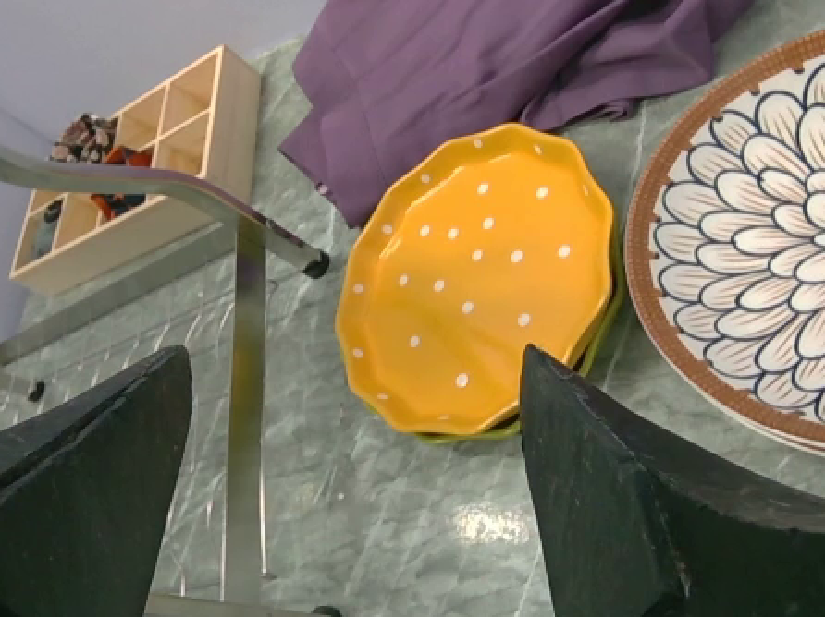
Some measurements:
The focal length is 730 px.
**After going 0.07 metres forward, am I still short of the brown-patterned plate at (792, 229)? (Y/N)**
Y.

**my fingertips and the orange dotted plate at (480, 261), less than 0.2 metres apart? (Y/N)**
N.

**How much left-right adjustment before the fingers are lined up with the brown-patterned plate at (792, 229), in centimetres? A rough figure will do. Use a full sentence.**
The off-center distance of the brown-patterned plate at (792, 229) from the gripper centerline is 21 centimetres right.

